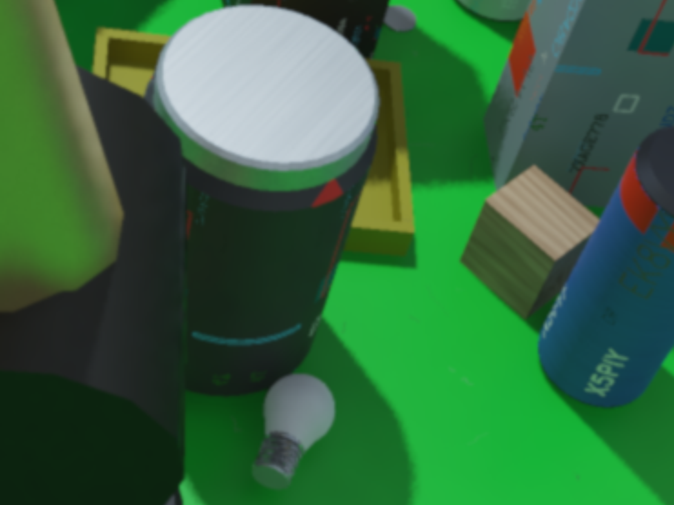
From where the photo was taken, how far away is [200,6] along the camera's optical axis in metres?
0.79

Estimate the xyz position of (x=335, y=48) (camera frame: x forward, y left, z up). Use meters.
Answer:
(0.568, 0.001, 0.076)

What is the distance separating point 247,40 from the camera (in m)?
0.56

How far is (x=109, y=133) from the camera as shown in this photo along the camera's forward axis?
1.453 ft

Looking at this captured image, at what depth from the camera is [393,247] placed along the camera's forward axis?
70.3 centimetres

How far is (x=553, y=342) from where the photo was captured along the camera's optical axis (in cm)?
66.7

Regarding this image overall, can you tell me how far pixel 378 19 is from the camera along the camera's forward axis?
29.93 inches

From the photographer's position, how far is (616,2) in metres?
0.64

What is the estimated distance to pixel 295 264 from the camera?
1.873ft

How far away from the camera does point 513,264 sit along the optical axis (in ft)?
2.25
